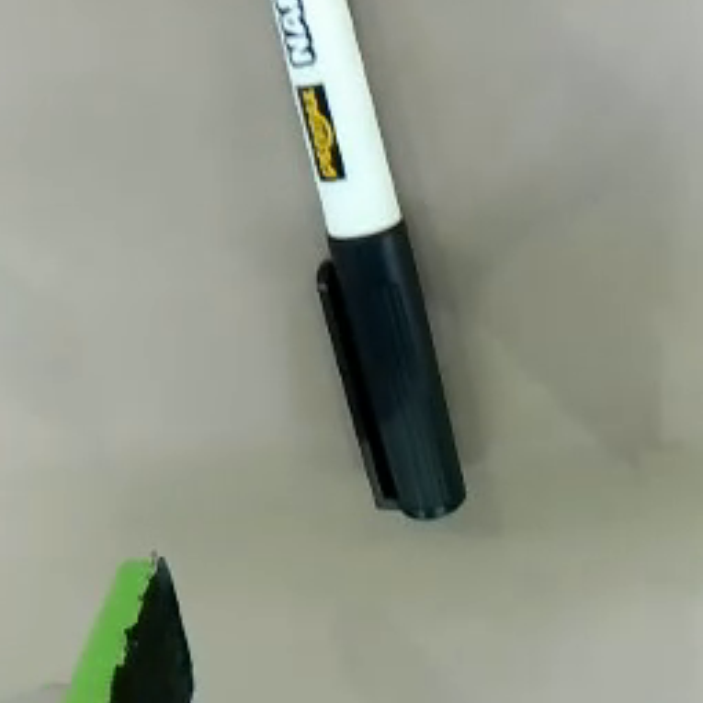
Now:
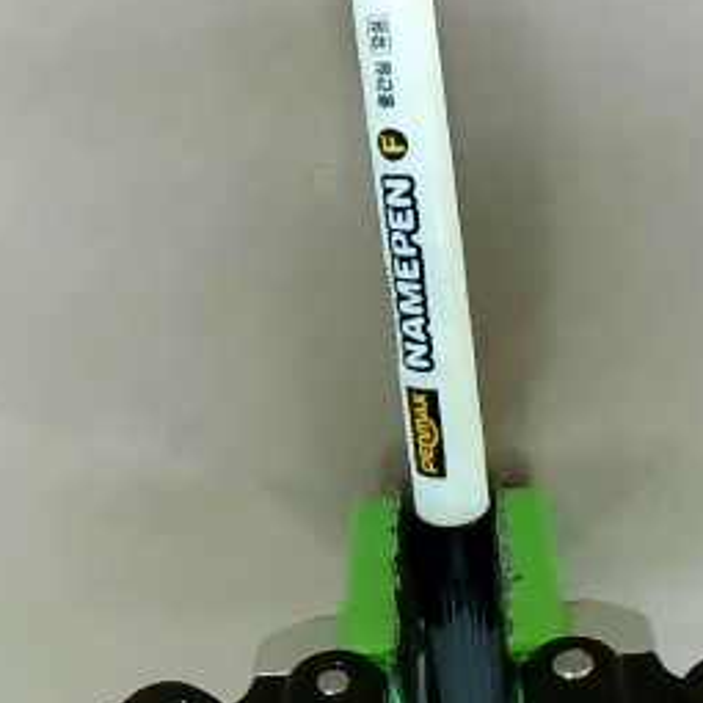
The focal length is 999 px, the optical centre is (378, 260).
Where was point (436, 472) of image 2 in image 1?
[337, 175]
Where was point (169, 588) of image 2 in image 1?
[110, 383]
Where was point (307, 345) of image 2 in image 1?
[232, 93]
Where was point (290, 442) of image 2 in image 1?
[221, 201]
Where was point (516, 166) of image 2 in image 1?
out of view
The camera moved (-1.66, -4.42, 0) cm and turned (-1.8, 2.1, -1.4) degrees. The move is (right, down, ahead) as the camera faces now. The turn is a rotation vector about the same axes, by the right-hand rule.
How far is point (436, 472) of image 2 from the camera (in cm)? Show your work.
Match in image 1: (337, 175)
Lens distortion: small
Corrected for the turn = (337, 175) rotated by (1.8, -2.1, 1.4) degrees = (303, 142)
Shift in y = 142 − 472 = -330 px
Pixels from centre = 142 − 260 = -118 px
Depth = (focal length × move down − pixels from centre × move ahead) / shift = (999 × (-4.42) − (-118) × 0) / (-330) = (-4415.58 − 0) / (-330) = -4415.58 / (-330) = 13.4 cm
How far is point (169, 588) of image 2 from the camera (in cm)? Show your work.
Match in image 1: (110, 383)
Lens distortion: too large to triangulate
Estimated depth ≈ 17.1 cm
